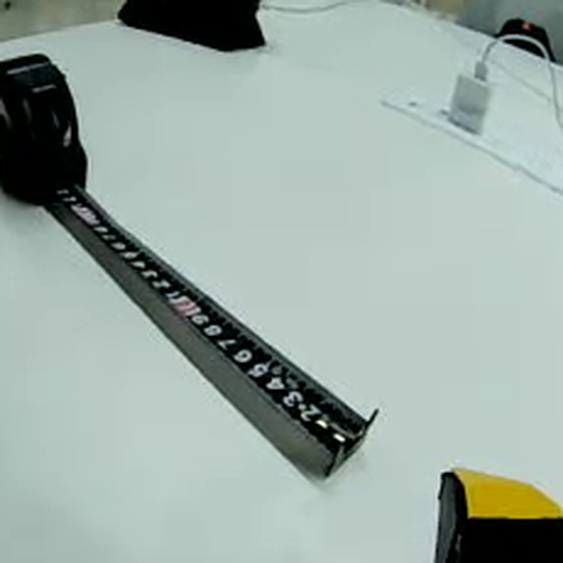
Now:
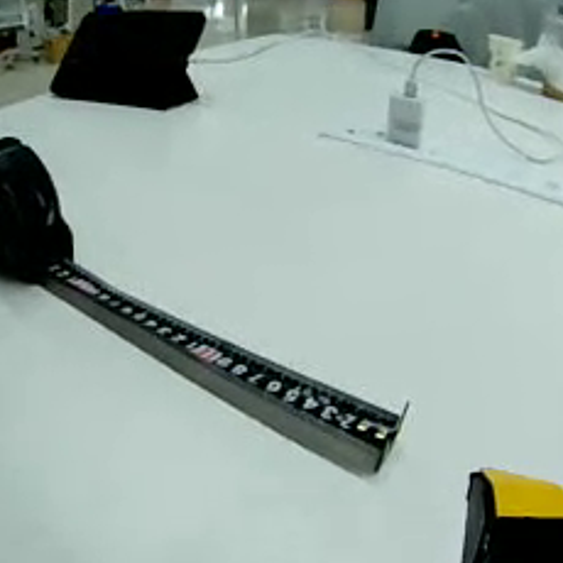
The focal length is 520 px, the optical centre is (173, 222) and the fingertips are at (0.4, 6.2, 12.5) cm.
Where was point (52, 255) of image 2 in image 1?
[64, 179]
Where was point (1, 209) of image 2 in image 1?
[16, 125]
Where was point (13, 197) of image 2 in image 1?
[29, 114]
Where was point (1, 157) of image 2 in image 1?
[25, 73]
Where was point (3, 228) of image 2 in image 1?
[16, 144]
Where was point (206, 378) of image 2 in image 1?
[180, 333]
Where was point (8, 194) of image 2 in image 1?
[25, 111]
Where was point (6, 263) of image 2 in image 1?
[15, 179]
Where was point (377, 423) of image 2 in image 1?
[339, 423]
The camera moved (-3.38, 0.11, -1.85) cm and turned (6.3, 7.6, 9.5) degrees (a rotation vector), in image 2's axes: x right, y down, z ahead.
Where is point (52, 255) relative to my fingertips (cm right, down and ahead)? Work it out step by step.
In image 1: (64, 179)
Lens distortion: small
Without the rotation = (64, 179) rotated by (-6.3, -7.6, -9.5) degrees = (-11, 261)
Shift in x = -11 - 52 = -63 px
Pixels from centre = -11 - 173 = -184 px
Depth = (focal length · move right - pixels from centre · move ahead) / shift = (520 · (-3.38) - (-184) · (-1.85)) / (-63) = (-1757.6 - 340.4) / (-63) = -2098 / (-63) = 33.3 cm
Right of the camera ≈ -7.9 cm
Down from the camera ≈ 2.2 cm
Offset = (right, down, depth) - fingertips = (-7.9, 2.2, 33.3) - (0.4, 6.2, 12.5) = (-8.3, -4.0, 20.8) cm
Would the fingertips close on that exact spot? no
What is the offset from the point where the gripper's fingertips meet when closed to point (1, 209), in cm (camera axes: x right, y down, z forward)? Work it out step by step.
In image 1: (16, 125)
Lens distortion: small
Without the rotation = (16, 125) rotated by (-6.3, -7.6, -9.5) degrees = (-70, 214)
Shift in x = -70 - 1 = -71 px
Pixels from centre = -70 - 173 = -243 px
Depth = (focal length · move right - pixels from centre · move ahead) / shift = (520 · (-3.38) - (-243) · (-1.85)) / (-71) = (-1757.6 - 449.55) / (-71) = -2207.15 / (-71) = 31.1 cm
Right of the camera ≈ -10.7 cm
Down from the camera ≈ -0.8 cm
Offset = (right, down, depth) - fingertips = (-10.7, -0.8, 31.1) - (0.4, 6.2, 12.5) = (-11.1, -7.0, 18.6) cm
Would the fingertips close on that exact spot? no
